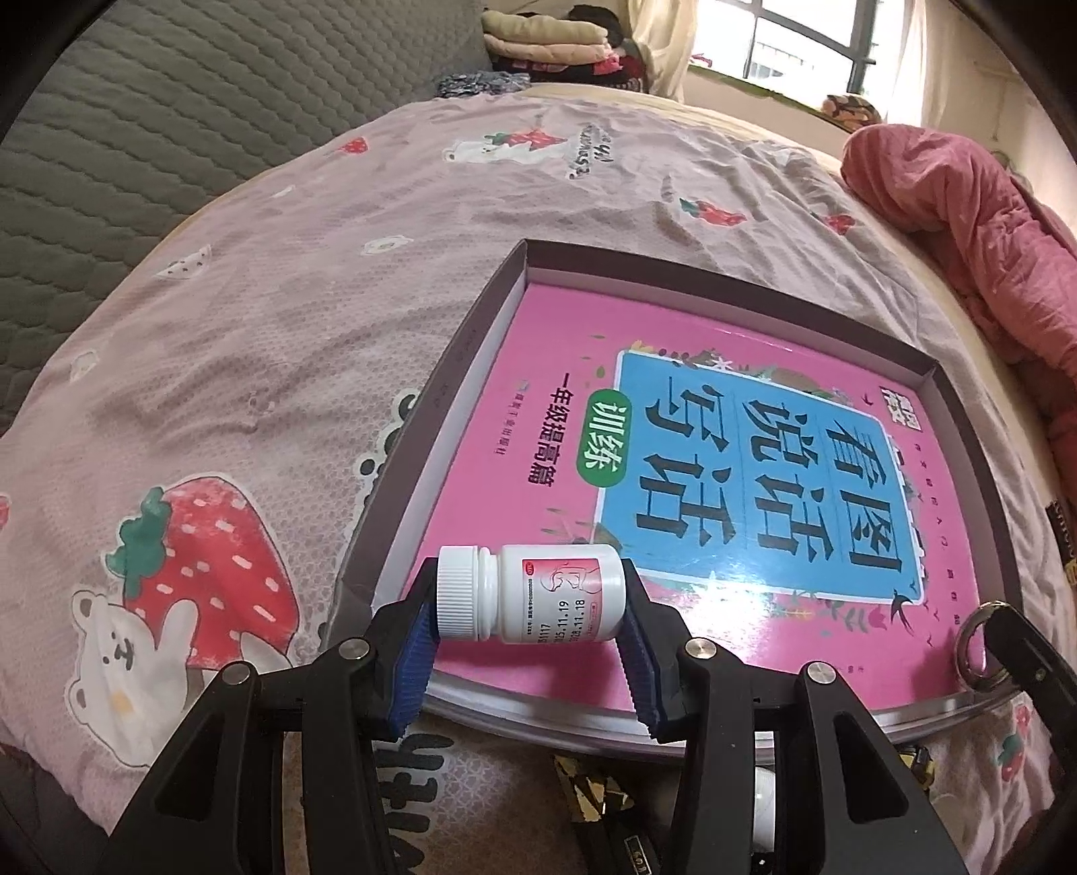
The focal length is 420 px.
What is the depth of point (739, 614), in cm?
12.7
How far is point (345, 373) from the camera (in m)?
0.188
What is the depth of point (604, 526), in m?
0.147
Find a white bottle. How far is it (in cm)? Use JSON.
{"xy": [551, 593], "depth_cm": 9.6}
